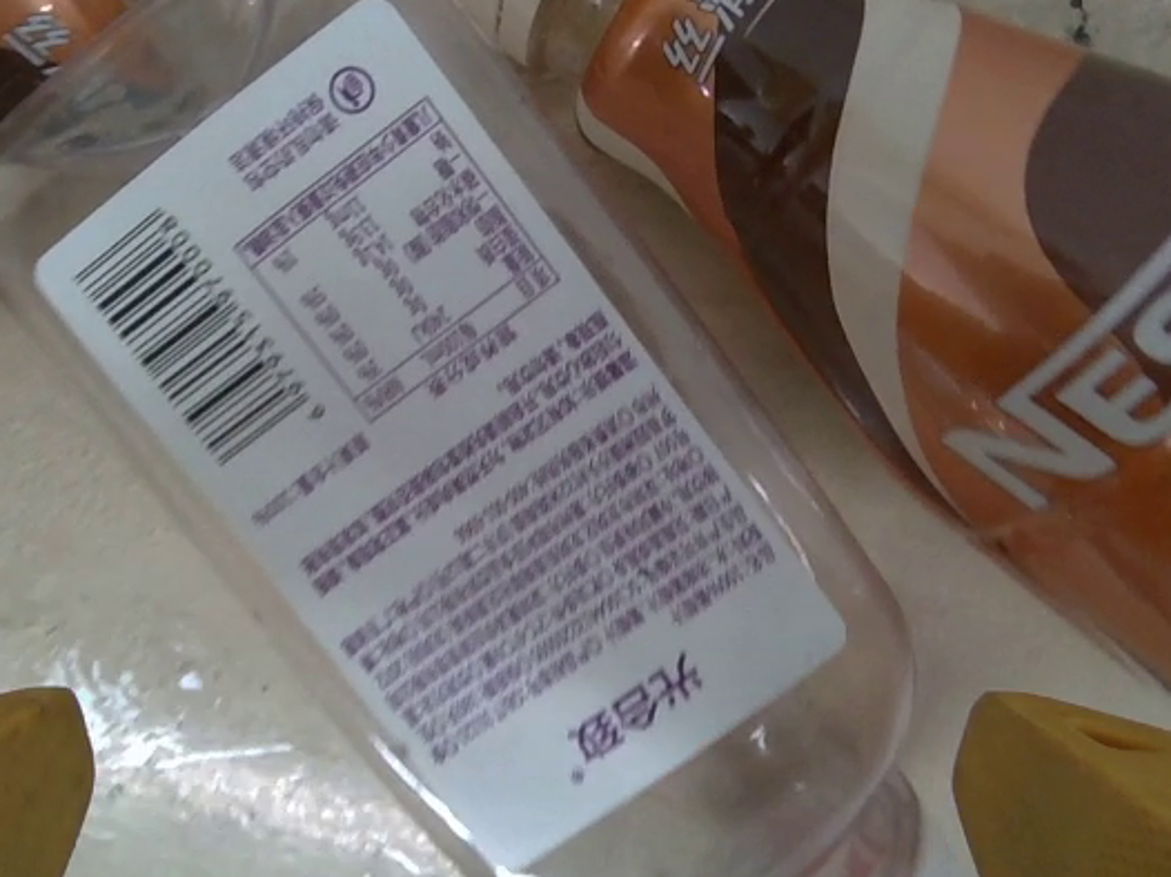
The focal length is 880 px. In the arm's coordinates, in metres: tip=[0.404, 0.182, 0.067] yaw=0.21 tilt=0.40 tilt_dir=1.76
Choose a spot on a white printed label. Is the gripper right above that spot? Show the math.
White printed label: at (457, 466)
Going straight down, the gripper lands at: (521, 694)
Gap right in the picture ~ -0.008 m
Gap up in the picture ~ 0.027 m
Picture right, in the arm's axes = (cos(yaw), sin(yaw)) = (cos(0.21), sin(0.21)) = (0.978, 0.208)
Picture up, in the arm's axes = (-sin(yaw), cos(yaw)) = (-0.208, 0.978)
Move = gap right * picture right + gap up * picture up = -0.008 * (0.978, 0.208) + 0.027 * (-0.208, 0.978) = (-0.013, 0.025) m
Goal = tip + move = (0.404, 0.182) + (-0.013, 0.025) = (0.391, 0.207) m
Length of the move = sqrt((-0.013)**2 + 0.025**2) = 0.028 m
Lined up (within 0.02 m)? 0.028 >= 0.02, so no
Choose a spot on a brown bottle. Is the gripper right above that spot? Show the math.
Brown bottle: at (967, 312)
Going straight down, the gripper lands at: (521, 694)
Gap right in the picture ~ 0.046 m
Gap up in the picture ~ 0.044 m
Picture right, in the arm's axes = (cos(yaw), sin(yaw)) = (cos(0.21), sin(0.21)) = (0.978, 0.208)
Picture up, in the arm's axes = (-sin(yaw), cos(yaw)) = (-0.208, 0.978)
Move = gap right * picture right + gap up * picture up = 0.046 * (0.978, 0.208) + 0.044 * (-0.208, 0.978) = (0.036, 0.053) m
Goal = tip + move = (0.404, 0.182) + (0.036, 0.053) = (0.440, 0.235) m
Length of the move = sqrt(0.036**2 + 0.053**2) = 0.064 m
Lined up (within 0.02 m)? 0.064 >= 0.02, so no
